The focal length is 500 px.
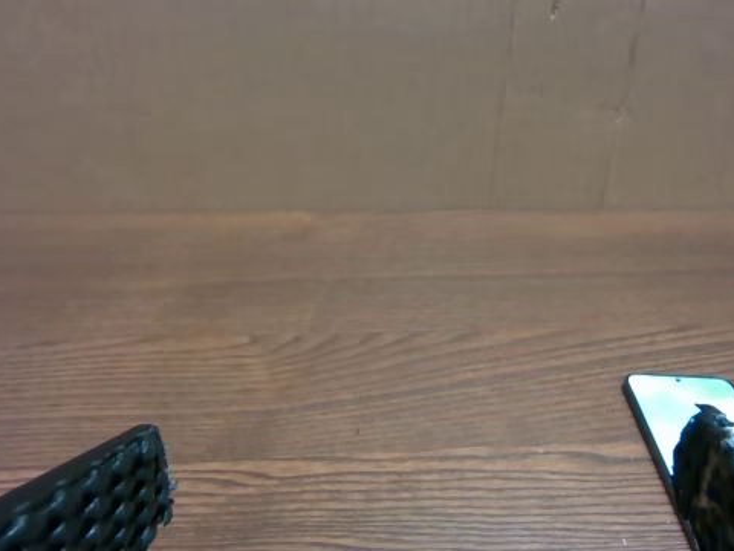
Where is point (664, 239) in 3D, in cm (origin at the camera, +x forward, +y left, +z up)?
(53.8, -34.0, 4.1)

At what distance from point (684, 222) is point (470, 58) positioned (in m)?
0.327

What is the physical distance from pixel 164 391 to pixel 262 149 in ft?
1.080

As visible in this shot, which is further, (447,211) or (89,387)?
(447,211)

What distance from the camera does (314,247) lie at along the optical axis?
0.532 metres

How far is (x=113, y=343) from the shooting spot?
39.7 centimetres

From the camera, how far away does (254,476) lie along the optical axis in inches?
11.25

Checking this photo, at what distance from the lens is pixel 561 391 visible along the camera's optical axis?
33.6 centimetres

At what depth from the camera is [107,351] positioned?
38.8 centimetres

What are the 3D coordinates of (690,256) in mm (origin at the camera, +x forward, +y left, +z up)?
(501, -347, 21)

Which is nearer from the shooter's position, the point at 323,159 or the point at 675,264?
the point at 675,264

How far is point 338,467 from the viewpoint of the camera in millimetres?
289

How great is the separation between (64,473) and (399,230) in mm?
505

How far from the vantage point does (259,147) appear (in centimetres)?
58.9

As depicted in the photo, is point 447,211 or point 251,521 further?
point 447,211

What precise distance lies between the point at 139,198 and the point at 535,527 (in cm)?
56.0

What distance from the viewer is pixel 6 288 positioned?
0.472m
